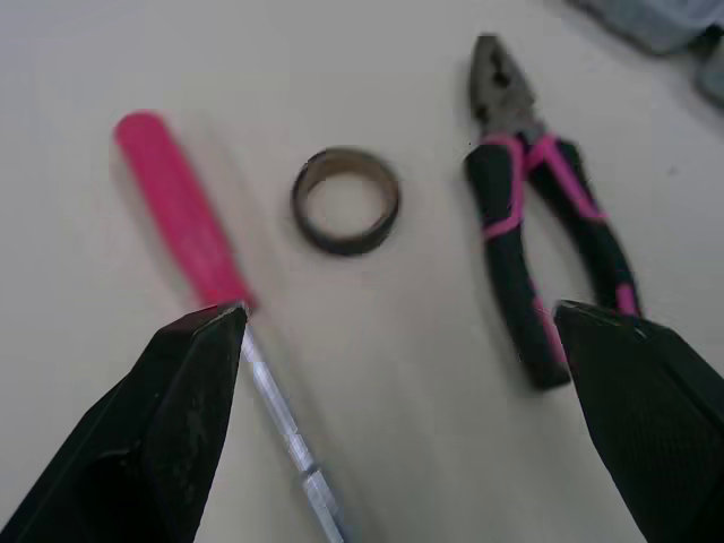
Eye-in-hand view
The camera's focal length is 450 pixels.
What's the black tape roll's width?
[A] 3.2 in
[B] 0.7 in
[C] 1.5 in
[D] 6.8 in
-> C
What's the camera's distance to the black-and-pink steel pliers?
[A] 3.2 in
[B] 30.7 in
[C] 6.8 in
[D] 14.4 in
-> C
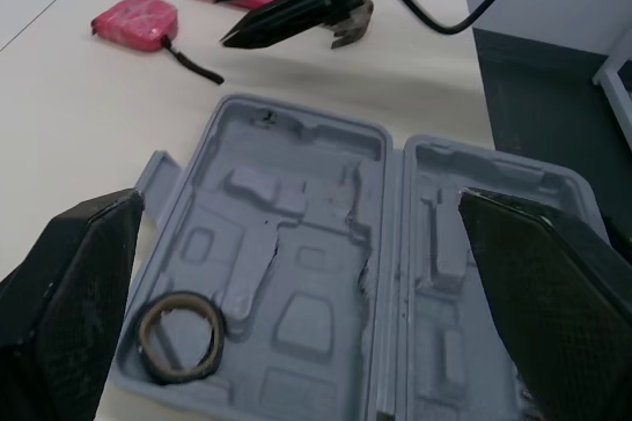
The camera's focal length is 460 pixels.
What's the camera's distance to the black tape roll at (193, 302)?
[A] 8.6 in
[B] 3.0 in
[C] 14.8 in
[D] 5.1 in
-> A
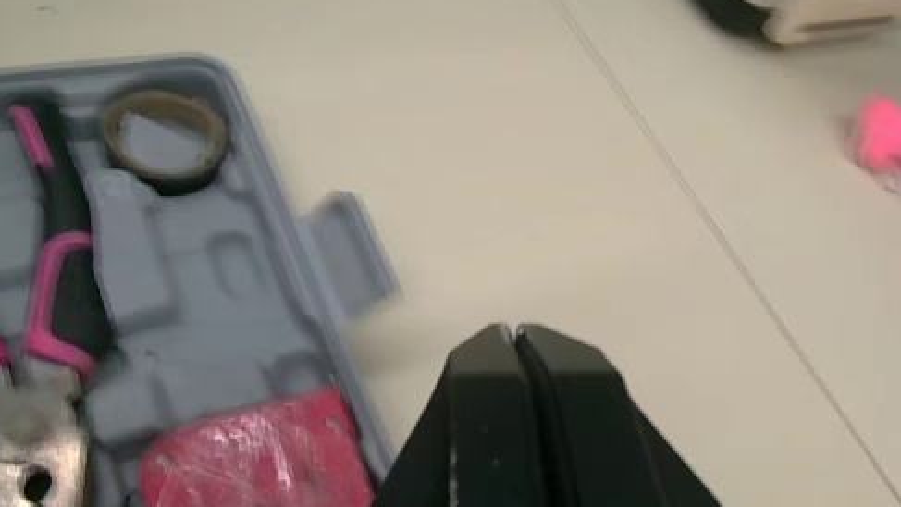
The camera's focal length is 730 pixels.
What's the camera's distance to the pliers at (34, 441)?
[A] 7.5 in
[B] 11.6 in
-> A
